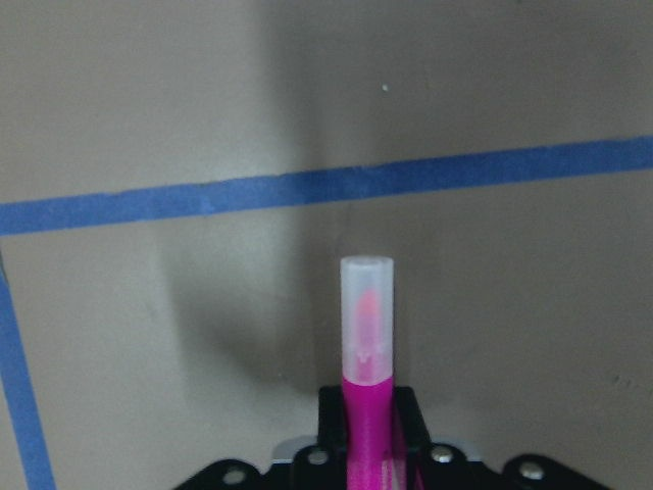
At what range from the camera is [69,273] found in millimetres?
158

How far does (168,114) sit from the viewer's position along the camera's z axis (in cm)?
14.7

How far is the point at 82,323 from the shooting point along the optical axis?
0.530 ft

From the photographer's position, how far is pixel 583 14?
137mm

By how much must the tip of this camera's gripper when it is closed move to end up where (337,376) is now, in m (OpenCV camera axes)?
(-0.010, -0.012, 0.005)

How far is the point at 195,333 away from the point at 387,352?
66 mm

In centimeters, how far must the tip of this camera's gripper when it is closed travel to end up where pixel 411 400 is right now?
2.2

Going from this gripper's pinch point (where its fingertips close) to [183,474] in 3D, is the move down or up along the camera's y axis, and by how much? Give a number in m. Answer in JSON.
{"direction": "down", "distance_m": 0.026}

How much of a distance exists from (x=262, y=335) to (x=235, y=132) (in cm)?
6.8

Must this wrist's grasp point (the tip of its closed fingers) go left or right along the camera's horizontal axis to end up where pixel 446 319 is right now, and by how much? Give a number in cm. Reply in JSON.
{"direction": "right", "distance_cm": 2.7}

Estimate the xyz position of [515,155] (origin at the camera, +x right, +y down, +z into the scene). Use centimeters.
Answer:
(5.7, -2.7, 14.6)

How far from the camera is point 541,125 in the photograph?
144mm

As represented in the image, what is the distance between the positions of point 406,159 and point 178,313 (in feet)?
0.300

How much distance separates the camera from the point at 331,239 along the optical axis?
0.506 ft

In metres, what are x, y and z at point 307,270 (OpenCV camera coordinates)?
(-0.008, 0.009, 0.156)

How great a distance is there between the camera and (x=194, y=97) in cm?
14.6

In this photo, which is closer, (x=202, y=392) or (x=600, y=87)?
(x=600, y=87)

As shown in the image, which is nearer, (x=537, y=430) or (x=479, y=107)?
(x=479, y=107)

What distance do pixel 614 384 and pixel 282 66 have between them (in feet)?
0.498

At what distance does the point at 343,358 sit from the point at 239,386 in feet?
0.135

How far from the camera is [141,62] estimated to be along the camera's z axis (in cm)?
14.4

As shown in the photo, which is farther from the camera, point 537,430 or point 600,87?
point 537,430

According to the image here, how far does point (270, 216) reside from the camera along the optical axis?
153 millimetres

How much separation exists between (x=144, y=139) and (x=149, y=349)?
0.233 ft

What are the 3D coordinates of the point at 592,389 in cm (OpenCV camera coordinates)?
(8.9, 5.0, 16.1)
